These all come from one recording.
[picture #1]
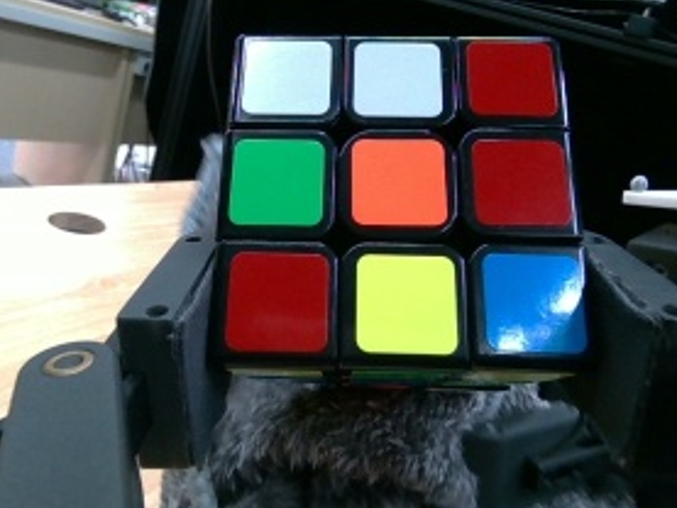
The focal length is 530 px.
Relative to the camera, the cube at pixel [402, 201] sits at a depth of 0.092 meters.
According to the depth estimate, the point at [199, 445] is 0.080 meters from the camera.
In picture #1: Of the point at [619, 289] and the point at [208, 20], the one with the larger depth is the point at [208, 20].
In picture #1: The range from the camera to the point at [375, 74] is 0.098 meters.
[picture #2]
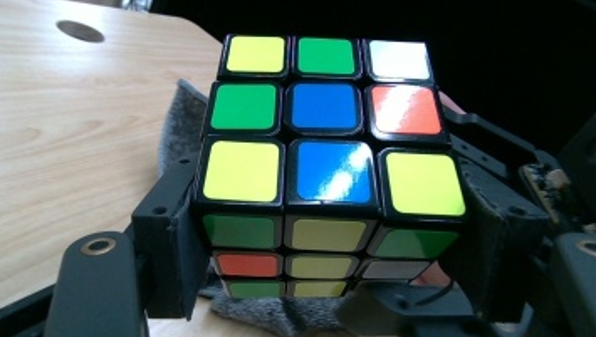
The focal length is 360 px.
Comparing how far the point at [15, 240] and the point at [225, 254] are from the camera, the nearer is the point at [225, 254].
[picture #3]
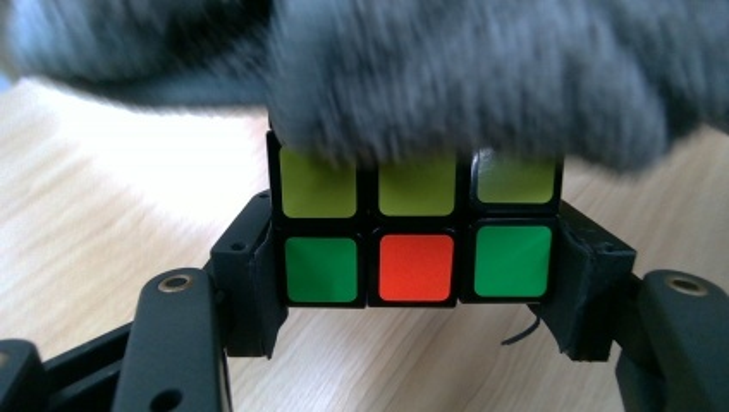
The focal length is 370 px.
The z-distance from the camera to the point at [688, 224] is 0.149 meters.
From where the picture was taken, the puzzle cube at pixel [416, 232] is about 0.082 meters away.
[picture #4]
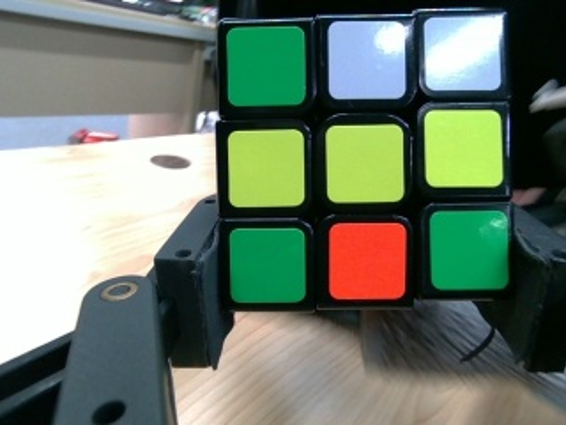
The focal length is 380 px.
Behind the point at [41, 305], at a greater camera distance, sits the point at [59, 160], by 0.187 meters.
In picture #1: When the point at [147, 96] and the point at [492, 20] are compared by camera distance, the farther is the point at [147, 96].
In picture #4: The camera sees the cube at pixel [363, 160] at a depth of 0.079 meters.
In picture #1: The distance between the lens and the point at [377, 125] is 0.096 meters.
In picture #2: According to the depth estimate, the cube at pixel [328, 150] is 0.087 meters from the camera.
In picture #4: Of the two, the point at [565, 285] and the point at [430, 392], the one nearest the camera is the point at [565, 285].
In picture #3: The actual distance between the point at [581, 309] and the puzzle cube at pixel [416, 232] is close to 0.036 meters.
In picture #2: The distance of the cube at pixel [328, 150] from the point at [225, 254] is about 0.038 meters.
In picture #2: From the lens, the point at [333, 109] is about 0.093 meters away.
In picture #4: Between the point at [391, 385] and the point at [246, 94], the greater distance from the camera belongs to the point at [391, 385].
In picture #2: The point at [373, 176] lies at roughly 0.084 meters from the camera.
